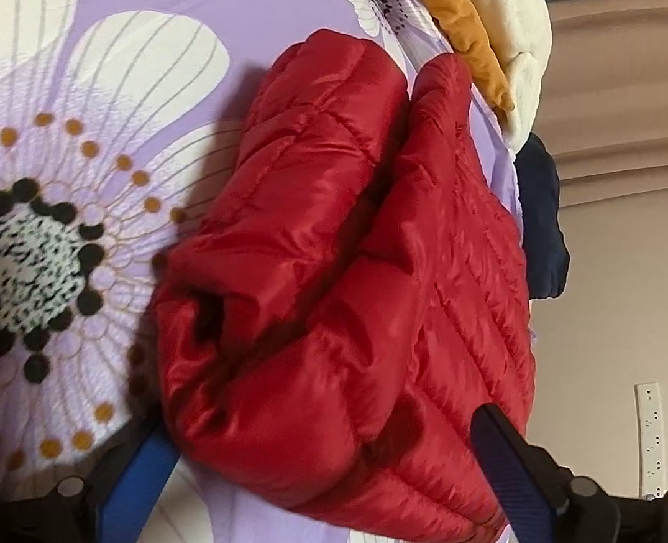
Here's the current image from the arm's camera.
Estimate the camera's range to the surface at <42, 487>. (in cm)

around 7.4 centimetres

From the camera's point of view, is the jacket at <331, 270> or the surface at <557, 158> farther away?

the surface at <557, 158>

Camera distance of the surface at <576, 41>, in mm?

around 943 millimetres

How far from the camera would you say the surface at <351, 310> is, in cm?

around 9.8 centimetres

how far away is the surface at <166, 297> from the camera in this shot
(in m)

around 0.109 metres

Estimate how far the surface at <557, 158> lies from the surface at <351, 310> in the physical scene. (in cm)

around 163.7 centimetres

